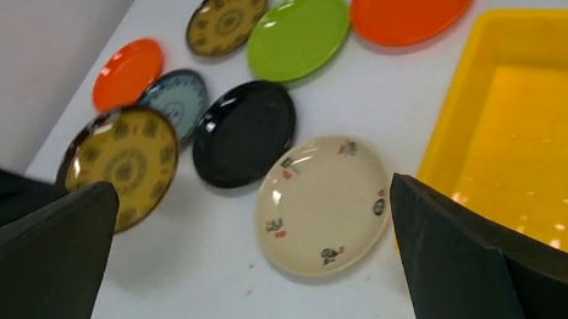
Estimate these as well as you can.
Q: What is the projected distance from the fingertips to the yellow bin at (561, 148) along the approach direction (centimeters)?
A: Around 16.3 cm to go.
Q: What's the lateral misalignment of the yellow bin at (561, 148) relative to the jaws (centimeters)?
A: I'd say 25.2 cm right.
